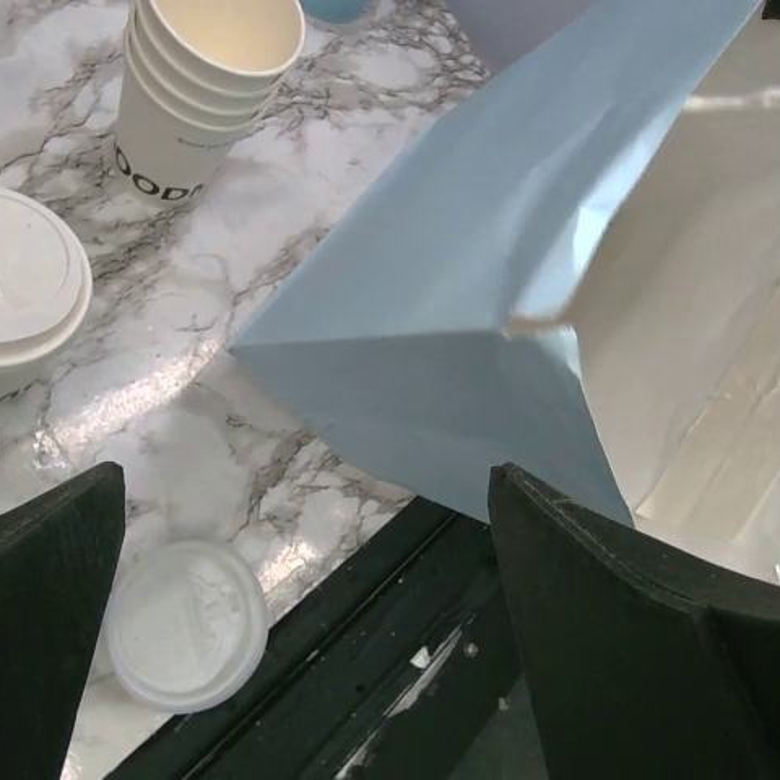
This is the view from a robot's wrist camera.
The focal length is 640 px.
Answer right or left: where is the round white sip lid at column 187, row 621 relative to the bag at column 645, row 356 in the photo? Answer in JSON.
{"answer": "left"}
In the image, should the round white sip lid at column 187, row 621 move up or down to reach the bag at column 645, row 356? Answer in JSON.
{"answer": "up"}
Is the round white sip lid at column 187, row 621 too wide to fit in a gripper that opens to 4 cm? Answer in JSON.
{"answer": true}
